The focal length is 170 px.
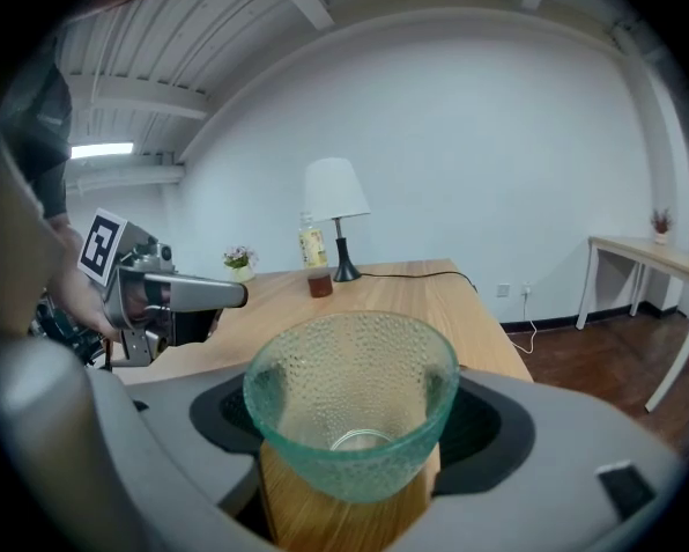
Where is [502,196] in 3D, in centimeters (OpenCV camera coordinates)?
(88.1, -45.5, 72.0)

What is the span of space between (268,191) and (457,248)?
1.49 meters

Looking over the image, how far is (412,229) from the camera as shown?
3.319 ft

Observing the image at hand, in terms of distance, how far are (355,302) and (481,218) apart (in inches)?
38.27

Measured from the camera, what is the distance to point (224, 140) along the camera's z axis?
1.34m

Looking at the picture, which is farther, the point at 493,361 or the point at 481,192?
the point at 481,192

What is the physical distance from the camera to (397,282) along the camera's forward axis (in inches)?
16.94

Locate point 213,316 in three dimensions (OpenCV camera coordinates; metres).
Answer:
(-0.136, 0.041, 0.156)

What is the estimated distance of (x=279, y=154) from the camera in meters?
1.19

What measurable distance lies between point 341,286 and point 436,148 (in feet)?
3.16

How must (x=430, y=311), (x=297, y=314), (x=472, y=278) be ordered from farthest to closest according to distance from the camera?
(x=472, y=278)
(x=297, y=314)
(x=430, y=311)

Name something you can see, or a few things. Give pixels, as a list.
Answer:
- clear greenish dimpled glass cup (354, 400)

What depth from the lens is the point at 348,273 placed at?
51.4cm

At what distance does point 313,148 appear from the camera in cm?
107.3

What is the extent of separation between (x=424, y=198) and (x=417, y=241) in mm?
262

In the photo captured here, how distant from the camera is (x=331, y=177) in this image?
390mm

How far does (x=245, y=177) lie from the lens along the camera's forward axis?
139.3cm
